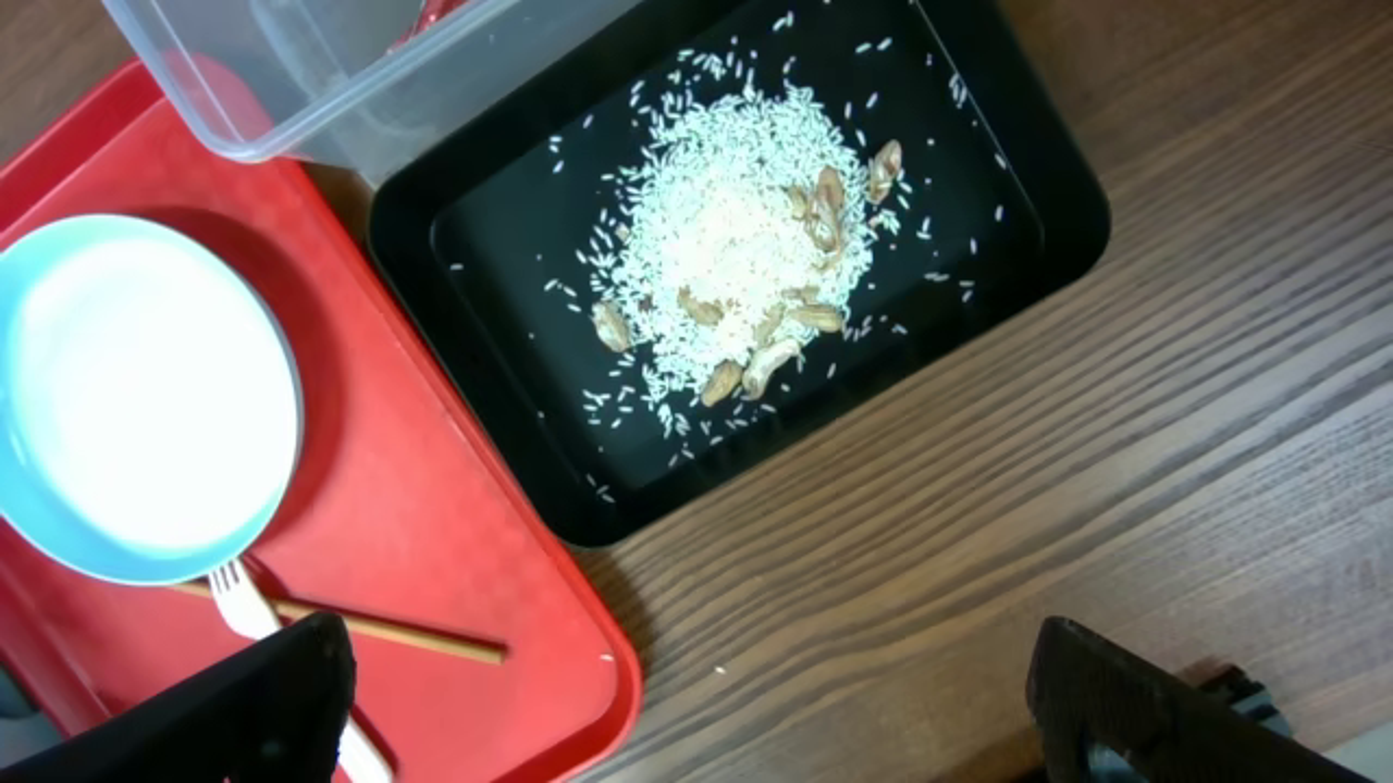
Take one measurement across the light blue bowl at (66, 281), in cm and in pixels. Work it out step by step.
Physical size: about 18.3 cm
Edge pixels: (151, 222), (151, 583)
Size in pixels = 583 - 222 = 361 px
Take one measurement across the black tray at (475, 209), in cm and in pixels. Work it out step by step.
Physical size: about 27.6 cm
Edge pixels: (451, 377), (1018, 49)
Size in pixels = sqrt((1018 - 451)^2 + (377 - 49)^2) = 655 px
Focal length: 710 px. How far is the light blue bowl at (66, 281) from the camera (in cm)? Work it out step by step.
Depth = focal length * physical size / size in pixels = 710 * 18.3 / 361 = 36.0 cm
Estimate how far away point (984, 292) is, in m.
0.323
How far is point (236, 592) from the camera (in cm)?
36.5
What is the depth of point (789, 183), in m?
0.322
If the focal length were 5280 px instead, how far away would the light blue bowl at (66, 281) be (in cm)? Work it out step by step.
Depth = focal length * physical size / size in pixels = 5280 * 18.3 / 361 = 267.7 cm
